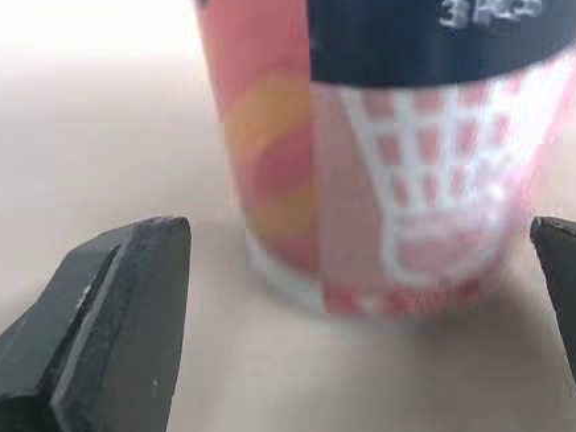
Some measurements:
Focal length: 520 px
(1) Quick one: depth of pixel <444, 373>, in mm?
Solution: Roughly 93 mm
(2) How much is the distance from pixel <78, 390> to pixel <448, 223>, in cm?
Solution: Roughly 5.8 cm
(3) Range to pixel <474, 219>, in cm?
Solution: Roughly 8.6 cm
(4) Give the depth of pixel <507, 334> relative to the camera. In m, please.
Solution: Roughly 0.097 m
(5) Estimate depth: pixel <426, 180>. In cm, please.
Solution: Roughly 7.6 cm
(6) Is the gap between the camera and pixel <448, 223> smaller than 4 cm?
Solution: No
